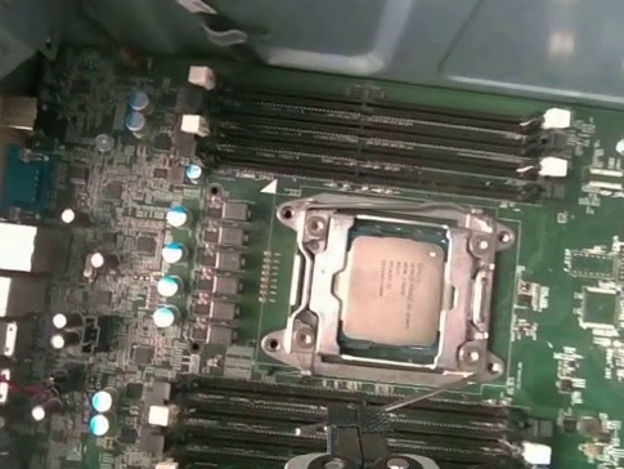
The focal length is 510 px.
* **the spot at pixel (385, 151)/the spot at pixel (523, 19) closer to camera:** spot at pixel (523, 19)
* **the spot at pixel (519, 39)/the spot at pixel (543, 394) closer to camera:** spot at pixel (519, 39)
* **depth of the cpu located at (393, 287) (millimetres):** 212
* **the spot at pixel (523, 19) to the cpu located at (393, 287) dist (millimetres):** 110
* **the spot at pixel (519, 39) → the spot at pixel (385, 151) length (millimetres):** 69
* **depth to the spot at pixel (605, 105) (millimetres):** 225
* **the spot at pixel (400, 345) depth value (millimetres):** 210
